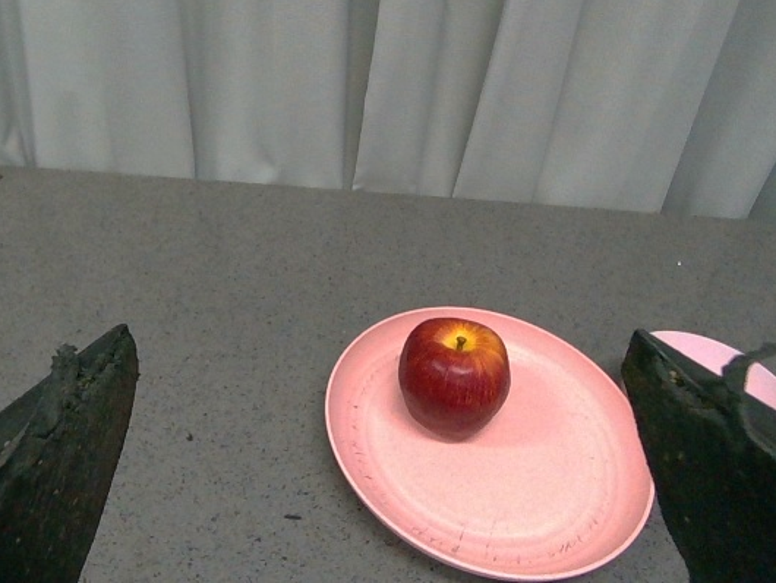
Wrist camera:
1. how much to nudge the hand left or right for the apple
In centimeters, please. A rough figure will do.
8 cm right
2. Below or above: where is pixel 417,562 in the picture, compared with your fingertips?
Below
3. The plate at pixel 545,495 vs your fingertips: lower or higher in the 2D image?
Lower
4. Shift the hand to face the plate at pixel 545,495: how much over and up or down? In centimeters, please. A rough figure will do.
14 cm right / 28 cm down
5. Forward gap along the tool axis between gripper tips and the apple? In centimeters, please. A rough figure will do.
22 cm
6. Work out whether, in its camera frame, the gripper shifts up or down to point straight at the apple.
Down
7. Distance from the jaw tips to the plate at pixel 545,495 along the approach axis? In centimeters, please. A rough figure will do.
17 cm
